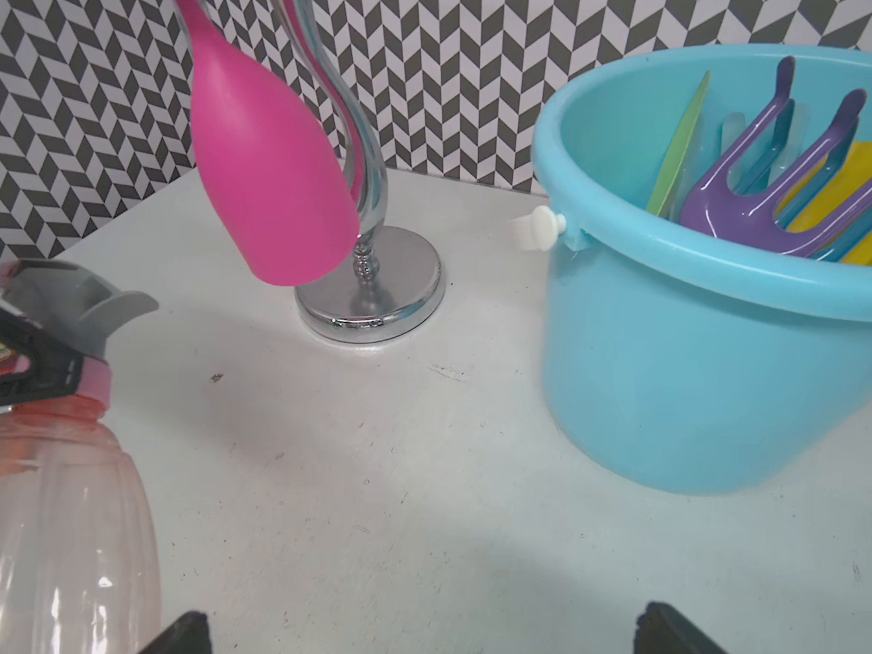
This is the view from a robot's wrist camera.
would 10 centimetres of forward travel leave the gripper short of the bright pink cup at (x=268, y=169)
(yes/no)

Yes.

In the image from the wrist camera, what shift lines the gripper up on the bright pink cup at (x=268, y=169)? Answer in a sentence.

The horizontal and vertical correction to target the bright pink cup at (x=268, y=169) is 7.4 centimetres left and 7.5 centimetres up.

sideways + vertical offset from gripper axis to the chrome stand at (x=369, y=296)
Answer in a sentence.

To line the gripper up with the chrome stand at (x=369, y=296) in its own frame, it should move 3.0 centimetres left and 3.2 centimetres down.

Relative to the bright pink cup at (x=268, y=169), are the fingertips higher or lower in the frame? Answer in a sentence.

In the frame, the fingertips appear lower than the bright pink cup at (x=268, y=169).

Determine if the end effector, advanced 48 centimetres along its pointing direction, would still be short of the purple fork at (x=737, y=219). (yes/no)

No.

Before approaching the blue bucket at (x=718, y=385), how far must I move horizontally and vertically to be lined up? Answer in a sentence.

In its own frame, the gripper should go toward the blue bucket at (x=718, y=385) by 12.7 centimetres right and 0.4 centimetres up.

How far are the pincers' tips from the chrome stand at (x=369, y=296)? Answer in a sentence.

From the end effector fingertips to the chrome stand at (x=369, y=296) it is 32.3 centimetres.

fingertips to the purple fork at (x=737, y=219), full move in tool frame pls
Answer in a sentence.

Measured from the fingertips in the gripper frame, the purple fork at (x=737, y=219) lies 18.6 centimetres right, 5.1 centimetres up and 19.5 centimetres forward.

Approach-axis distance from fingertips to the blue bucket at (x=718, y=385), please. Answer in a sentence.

Depth-wise, along the approach, the blue bucket at (x=718, y=385) lies in front of the fingers by 9.7 centimetres.

